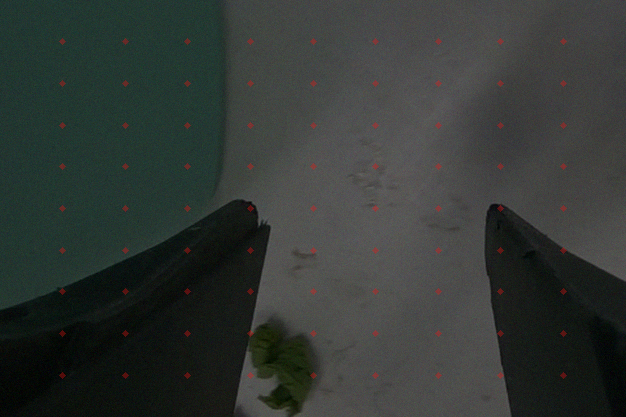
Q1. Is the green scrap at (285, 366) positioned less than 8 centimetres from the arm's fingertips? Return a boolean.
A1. false

